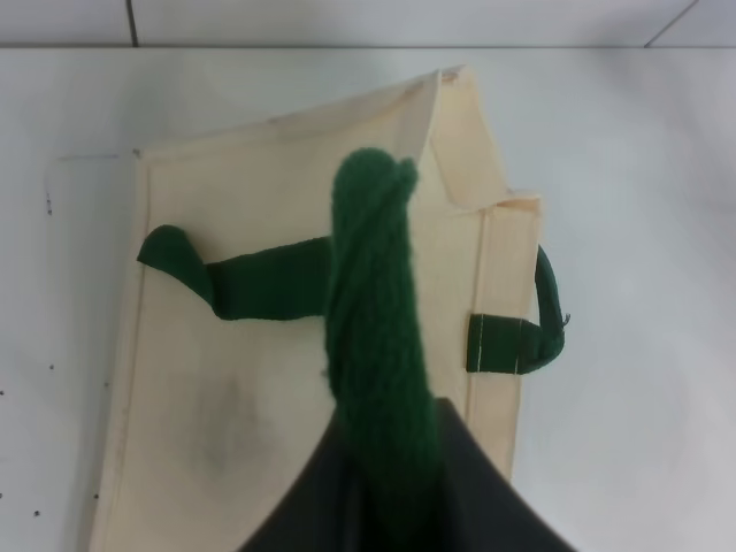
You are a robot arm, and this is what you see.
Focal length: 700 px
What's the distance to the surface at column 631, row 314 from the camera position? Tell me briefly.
Close to 538 millimeters.

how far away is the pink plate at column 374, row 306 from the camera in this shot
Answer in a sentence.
I'd need a view that shows the pink plate, and this one doesn't.

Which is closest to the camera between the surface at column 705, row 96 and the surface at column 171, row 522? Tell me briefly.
Should be the surface at column 171, row 522.

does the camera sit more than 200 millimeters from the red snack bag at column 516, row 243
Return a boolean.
I don't see the red snack bag anywhere in the frame.

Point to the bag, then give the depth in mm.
column 277, row 381, 453 millimeters

